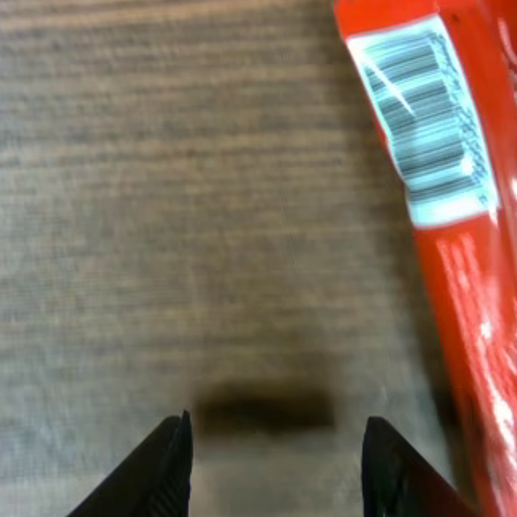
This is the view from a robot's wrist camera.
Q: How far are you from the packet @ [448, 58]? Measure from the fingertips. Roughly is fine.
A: approx. 7 cm
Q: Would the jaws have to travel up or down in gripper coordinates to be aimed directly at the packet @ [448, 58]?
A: up
